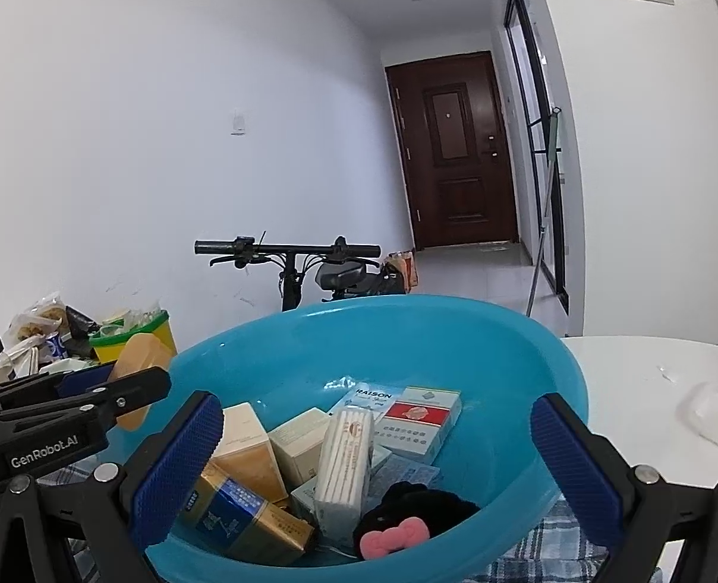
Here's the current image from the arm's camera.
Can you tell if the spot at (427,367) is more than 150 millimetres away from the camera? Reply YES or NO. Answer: YES
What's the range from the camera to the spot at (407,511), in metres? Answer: Around 0.164 metres
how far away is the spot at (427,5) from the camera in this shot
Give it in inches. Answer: Around 97.5 inches
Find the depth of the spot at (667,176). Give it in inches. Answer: Around 39.6 inches
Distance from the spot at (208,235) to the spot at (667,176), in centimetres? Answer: Around 175.6 centimetres
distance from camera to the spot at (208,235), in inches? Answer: Around 45.7 inches
